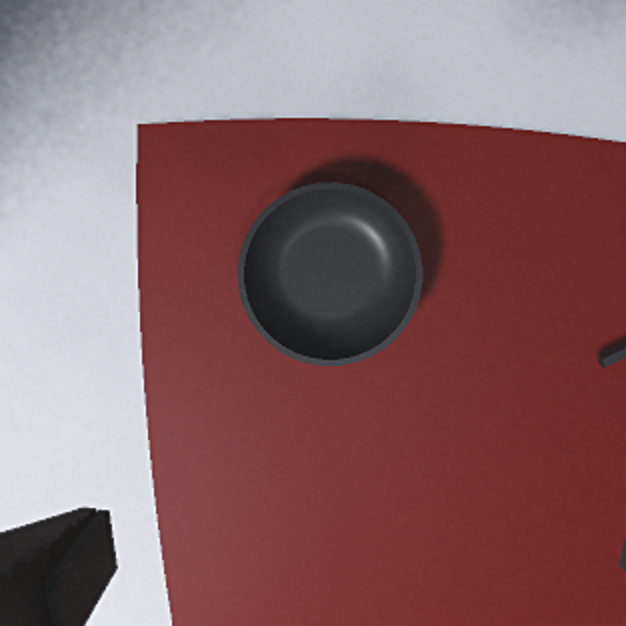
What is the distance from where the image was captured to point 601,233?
0.867 feet

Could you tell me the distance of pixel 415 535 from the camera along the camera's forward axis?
0.294m

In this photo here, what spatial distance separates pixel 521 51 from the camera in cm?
25.2

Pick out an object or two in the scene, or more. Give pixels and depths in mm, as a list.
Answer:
- bowl [329, 275]: 268 mm

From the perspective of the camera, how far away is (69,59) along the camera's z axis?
0.258 metres

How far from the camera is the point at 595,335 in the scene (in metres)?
0.273

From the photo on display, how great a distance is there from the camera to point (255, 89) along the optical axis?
0.260 meters

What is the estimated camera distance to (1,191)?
27.0cm
